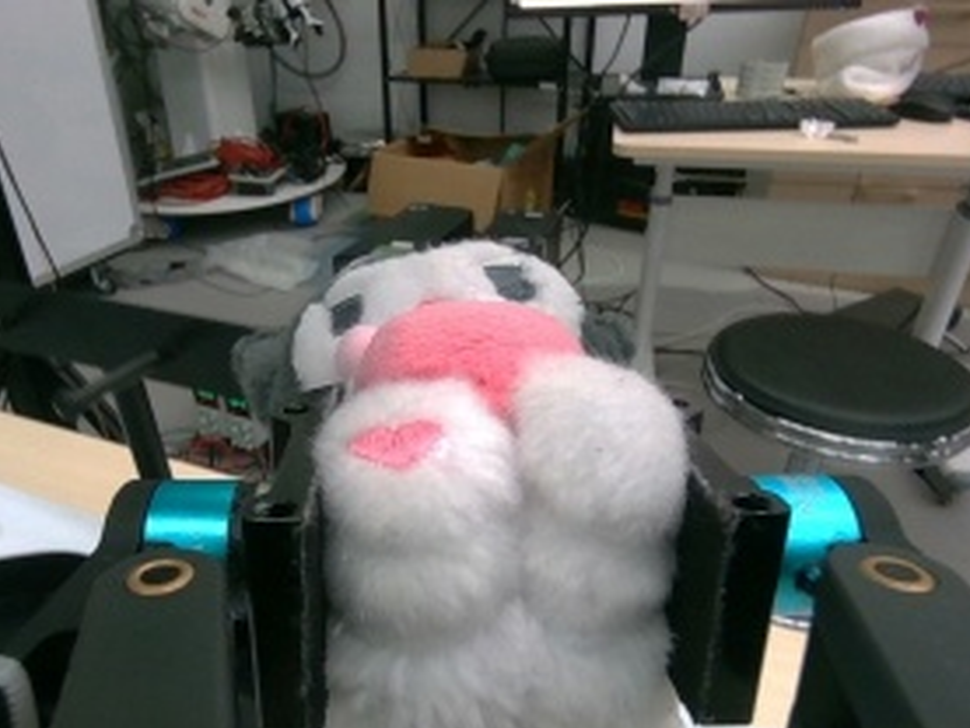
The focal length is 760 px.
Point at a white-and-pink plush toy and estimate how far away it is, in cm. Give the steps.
Pixel: (495, 509)
Endpoints: (326, 539), (682, 512)
Size in the image = sqrt((682 - 326)^2 + (539 - 512)^2) = 357 px
Physical size ≈ 3.9 cm
Depth = focal length * physical size / size in the image = 760 * 3.9 / 357 = 8.3 cm
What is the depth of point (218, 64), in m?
2.814
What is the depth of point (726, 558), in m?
0.076
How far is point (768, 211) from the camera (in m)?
1.561
